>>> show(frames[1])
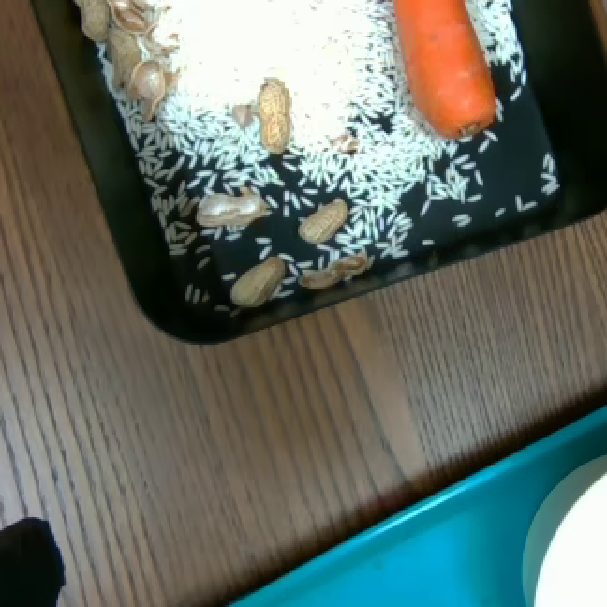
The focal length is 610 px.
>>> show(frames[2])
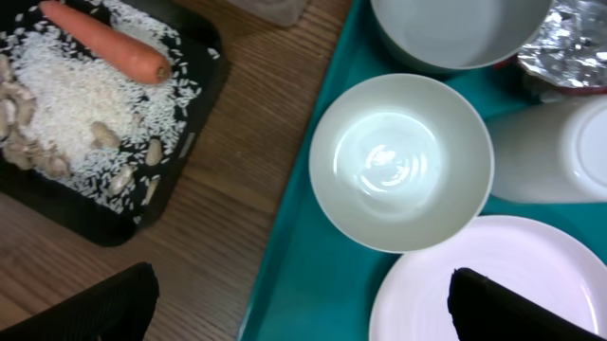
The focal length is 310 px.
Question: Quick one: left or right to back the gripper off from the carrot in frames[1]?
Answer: left

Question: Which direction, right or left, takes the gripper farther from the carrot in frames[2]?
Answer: right

